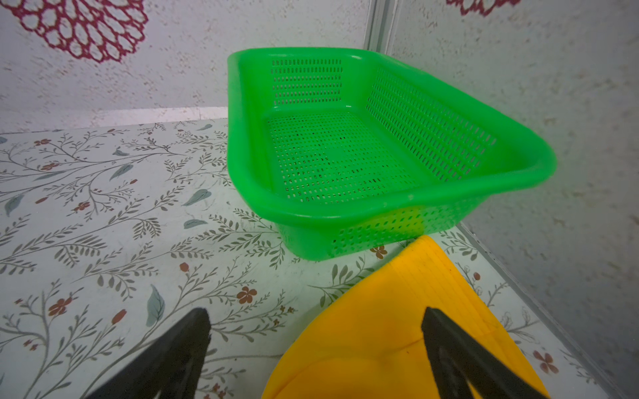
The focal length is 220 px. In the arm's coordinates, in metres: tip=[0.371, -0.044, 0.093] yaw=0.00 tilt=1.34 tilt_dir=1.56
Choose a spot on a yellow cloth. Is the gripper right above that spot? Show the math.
Yellow cloth: pixel (398, 328)
Spot straight below the gripper: (314, 367)
Error right in the picture ≈ 0.059 m
Error up in the picture ≈ 0.025 m
Picture right, in the arm's axes = (cos(yaw), sin(yaw)) = (cos(0.00), sin(0.00)) = (1.000, 0.000)
Picture up, in the arm's axes = (-sin(yaw), cos(yaw)) = (0.000, 1.000)
Move = error right × picture right + error up × picture up = 0.059 × (1.000, 0.000) + 0.025 × (0.000, 1.000) = (0.059, 0.025) m
Target = tip + move = (0.371, -0.044) + (0.059, 0.025) = (0.430, -0.019) m
Distance to move = √(0.059² + 0.025²) = 0.064 m
Lined up (within 0.02 m)? 0.064 ≥ 0.02, so no
